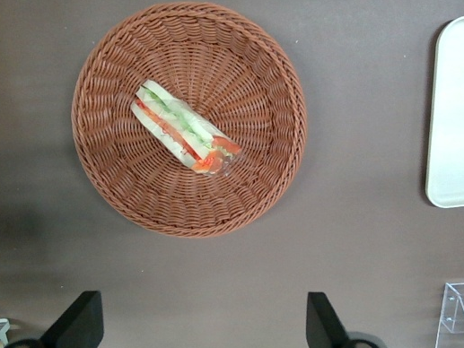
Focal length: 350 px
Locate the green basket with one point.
I can't tell, because I don't see any green basket.
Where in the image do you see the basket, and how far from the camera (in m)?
(252, 74), 0.462 meters
